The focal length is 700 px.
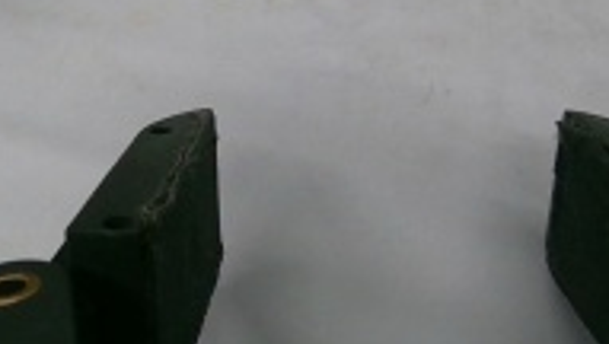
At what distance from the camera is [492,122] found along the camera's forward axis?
5.26 inches

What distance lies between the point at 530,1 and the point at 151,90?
83 mm

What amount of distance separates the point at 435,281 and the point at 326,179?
2.8 centimetres

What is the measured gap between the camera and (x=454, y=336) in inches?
4.59

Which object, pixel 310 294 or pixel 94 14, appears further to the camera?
pixel 94 14

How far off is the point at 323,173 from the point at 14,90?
0.231ft

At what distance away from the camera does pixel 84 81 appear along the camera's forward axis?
151 millimetres

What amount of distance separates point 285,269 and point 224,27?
2.34 inches

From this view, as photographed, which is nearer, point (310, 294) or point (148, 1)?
point (310, 294)

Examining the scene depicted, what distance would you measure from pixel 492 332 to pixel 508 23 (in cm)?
6.6

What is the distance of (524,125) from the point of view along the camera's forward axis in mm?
132

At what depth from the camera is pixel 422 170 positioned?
131 mm

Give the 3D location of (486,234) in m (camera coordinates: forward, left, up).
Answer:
(0.121, -0.032, -0.011)

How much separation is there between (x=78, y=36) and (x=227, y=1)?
0.04m

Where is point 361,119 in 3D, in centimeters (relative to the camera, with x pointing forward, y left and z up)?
(13.8, -1.2, 1.1)

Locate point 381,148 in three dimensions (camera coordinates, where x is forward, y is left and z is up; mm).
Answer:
(135, -15, 5)

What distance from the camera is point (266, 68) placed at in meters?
0.15

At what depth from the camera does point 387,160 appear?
0.13 meters

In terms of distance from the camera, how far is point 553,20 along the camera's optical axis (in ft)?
0.47

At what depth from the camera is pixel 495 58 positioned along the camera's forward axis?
14.0 centimetres
